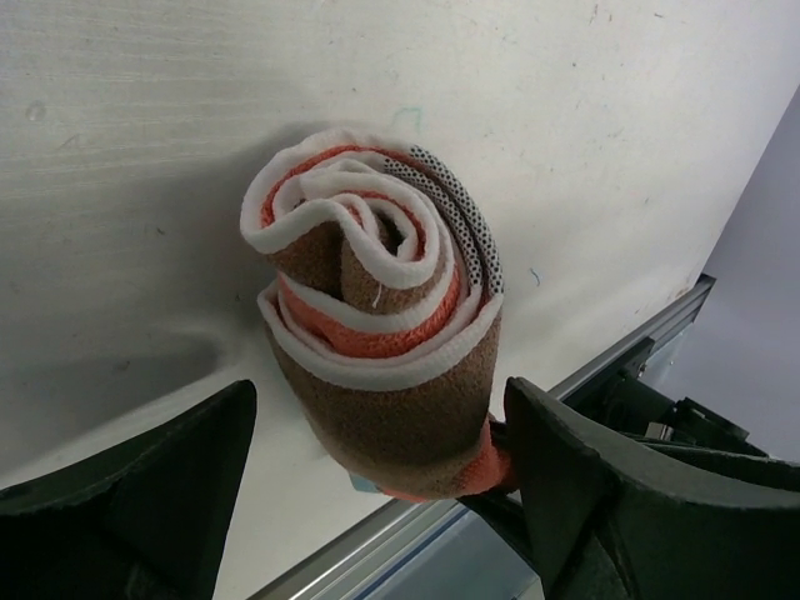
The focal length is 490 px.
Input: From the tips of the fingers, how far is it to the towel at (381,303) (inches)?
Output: 2.0
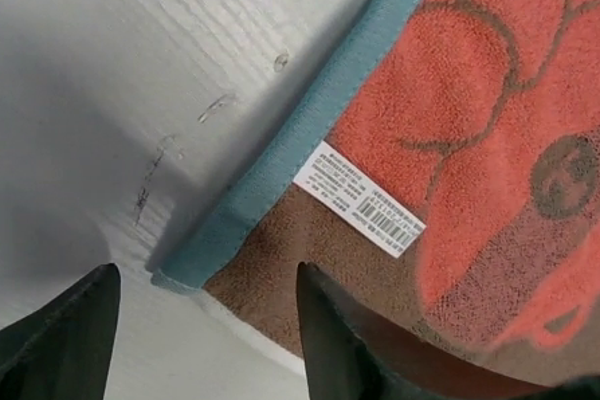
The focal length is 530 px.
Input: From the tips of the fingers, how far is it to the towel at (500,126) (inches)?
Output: 4.6
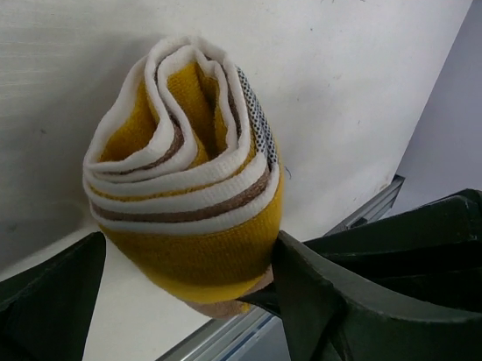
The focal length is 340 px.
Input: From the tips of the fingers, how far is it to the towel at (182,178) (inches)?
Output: 2.0
